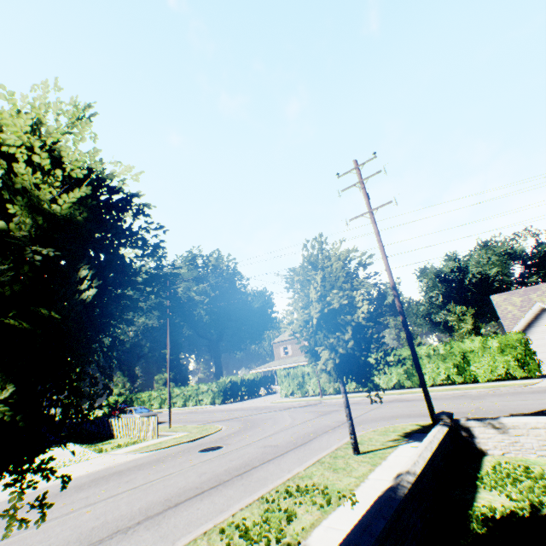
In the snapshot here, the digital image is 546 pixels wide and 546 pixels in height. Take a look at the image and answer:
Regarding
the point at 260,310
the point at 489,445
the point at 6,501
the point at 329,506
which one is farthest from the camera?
the point at 260,310

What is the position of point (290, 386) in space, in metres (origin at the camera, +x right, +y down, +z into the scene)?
(2.03, 13.11, 31.66)

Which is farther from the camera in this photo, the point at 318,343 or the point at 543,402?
the point at 543,402

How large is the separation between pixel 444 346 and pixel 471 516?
1977 cm

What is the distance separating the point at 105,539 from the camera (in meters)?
5.70

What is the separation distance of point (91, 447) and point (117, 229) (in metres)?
19.2

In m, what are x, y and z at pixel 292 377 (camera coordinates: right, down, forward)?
(2.10, 11.41, 29.81)

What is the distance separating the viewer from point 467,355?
807 inches

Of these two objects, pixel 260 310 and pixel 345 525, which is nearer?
pixel 345 525

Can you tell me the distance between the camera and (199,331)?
70.2 m

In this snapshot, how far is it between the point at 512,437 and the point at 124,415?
29.1 m

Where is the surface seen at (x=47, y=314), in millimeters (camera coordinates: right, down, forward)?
(-1845, 338, 2232)

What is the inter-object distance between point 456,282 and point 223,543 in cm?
8035

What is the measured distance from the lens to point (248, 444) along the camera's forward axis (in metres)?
12.0

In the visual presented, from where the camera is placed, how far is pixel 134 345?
69.8 meters

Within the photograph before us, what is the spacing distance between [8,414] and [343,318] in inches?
295

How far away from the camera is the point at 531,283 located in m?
71.4

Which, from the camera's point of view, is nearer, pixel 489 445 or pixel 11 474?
pixel 11 474

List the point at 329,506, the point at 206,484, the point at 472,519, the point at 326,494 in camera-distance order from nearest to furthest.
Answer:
1. the point at 472,519
2. the point at 329,506
3. the point at 326,494
4. the point at 206,484

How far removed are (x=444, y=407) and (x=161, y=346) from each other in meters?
72.8

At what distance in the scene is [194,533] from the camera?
17.1 ft

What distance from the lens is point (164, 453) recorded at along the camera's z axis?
499 inches

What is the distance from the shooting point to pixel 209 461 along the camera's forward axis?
1032 centimetres
